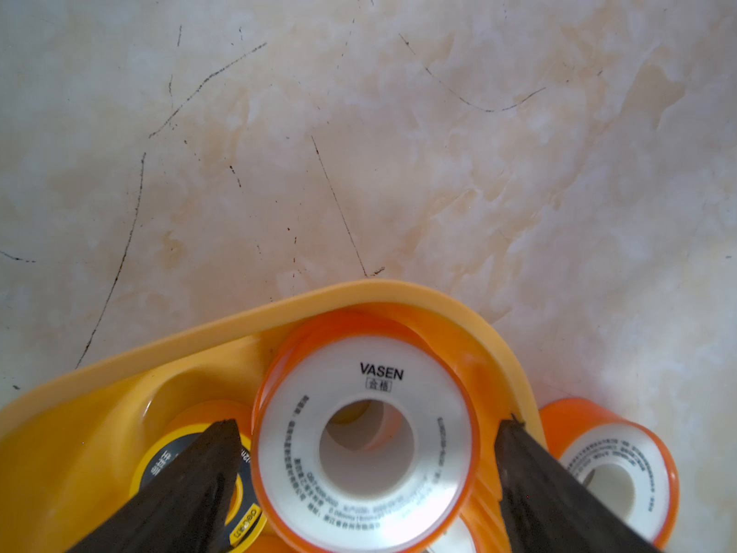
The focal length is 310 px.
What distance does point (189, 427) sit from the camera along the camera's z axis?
118mm

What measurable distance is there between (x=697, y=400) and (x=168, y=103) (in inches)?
11.74

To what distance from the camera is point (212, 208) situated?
13.1cm

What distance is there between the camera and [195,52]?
0.13 metres

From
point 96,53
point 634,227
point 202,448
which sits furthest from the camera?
point 634,227

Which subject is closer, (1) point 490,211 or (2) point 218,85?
(2) point 218,85

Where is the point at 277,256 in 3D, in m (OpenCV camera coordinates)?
(-0.041, -0.009, 0.137)

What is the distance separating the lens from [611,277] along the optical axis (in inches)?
6.40

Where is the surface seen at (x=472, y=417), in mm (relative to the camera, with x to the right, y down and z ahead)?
(32, 40, 97)

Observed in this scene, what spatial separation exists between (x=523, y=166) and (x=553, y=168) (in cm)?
1.6

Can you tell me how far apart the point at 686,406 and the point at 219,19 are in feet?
0.96

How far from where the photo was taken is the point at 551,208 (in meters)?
0.16

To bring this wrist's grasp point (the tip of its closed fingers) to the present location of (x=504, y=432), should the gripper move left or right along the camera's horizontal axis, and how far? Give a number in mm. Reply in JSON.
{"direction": "right", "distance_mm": 43}

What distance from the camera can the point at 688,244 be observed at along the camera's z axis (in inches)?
6.67

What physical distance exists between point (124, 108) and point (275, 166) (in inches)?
2.57

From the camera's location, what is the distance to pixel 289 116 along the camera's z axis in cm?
13.4

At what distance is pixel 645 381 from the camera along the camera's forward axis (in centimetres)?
16.9

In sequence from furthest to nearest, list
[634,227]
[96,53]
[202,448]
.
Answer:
[634,227] → [96,53] → [202,448]

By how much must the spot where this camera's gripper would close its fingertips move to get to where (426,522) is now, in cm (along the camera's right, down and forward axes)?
(2.1, 2.3, 0.1)

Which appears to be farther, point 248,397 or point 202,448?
point 248,397

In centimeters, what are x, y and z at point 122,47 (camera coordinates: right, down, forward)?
(-10.3, -8.9, 12.2)

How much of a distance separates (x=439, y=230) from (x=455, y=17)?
94mm

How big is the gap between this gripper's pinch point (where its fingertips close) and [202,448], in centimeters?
4.4

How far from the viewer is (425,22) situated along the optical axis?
142 mm

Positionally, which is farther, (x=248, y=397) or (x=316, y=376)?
(x=248, y=397)

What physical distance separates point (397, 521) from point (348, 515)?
15 mm

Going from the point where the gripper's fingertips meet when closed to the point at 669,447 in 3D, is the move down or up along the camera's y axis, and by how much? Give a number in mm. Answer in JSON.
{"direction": "down", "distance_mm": 39}
